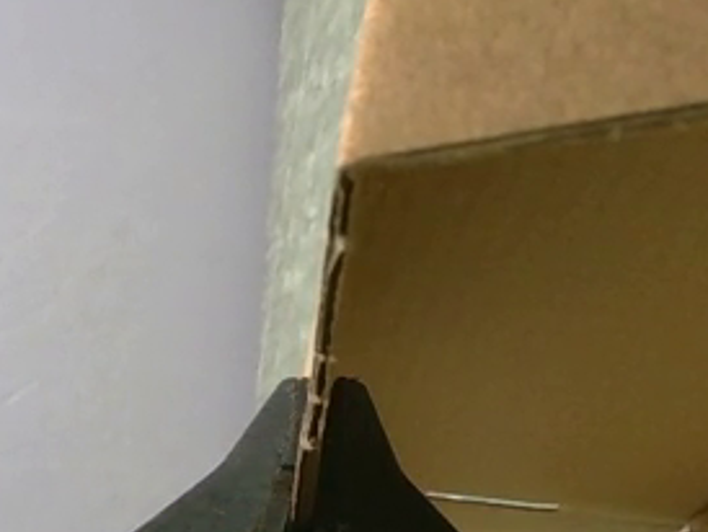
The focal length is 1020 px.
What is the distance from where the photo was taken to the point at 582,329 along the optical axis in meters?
0.154

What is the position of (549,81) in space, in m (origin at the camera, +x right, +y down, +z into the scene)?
(0.015, -0.015, 0.081)

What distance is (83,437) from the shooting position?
2.456ft

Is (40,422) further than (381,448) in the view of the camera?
Yes

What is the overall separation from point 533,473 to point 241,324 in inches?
23.86

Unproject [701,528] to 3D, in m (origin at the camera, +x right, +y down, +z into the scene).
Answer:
(0.078, 0.059, 0.227)

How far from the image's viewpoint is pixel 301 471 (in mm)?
105

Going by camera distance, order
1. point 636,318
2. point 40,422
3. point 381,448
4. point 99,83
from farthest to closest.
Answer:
point 99,83 → point 40,422 → point 636,318 → point 381,448

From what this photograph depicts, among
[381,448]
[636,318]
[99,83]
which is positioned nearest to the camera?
[381,448]

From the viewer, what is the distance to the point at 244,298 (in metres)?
0.804

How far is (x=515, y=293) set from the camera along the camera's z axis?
5.61 inches

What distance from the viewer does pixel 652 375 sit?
0.168 metres

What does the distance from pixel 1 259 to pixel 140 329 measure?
115 mm

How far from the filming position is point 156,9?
2.742 feet

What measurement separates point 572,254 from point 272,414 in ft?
0.147

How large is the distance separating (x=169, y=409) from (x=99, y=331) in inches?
3.10

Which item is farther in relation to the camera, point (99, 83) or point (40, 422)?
point (99, 83)

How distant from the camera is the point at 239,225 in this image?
0.815 m

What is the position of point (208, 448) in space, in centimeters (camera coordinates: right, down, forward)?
(-11.1, 13.8, 77.1)

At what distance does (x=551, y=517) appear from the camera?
225mm

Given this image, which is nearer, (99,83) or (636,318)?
(636,318)

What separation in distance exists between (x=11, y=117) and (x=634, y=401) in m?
0.697

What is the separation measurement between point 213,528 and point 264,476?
14mm
